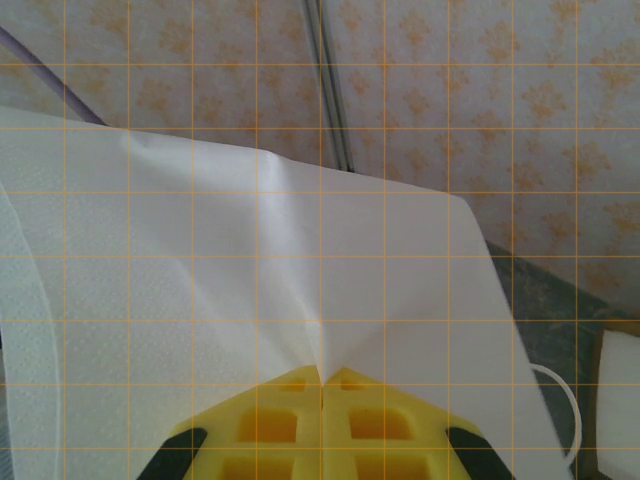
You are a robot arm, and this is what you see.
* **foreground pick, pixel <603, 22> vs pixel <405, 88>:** pixel <603, 22>
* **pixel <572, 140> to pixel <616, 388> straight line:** 31.8 cm
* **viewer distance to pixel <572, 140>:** 50.6 cm
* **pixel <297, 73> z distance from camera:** 77.2 cm
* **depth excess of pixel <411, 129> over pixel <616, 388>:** 24.5 cm
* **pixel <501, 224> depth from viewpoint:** 68.9 cm
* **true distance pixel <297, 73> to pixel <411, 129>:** 25.3 cm
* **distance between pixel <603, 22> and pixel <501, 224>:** 34.8 cm
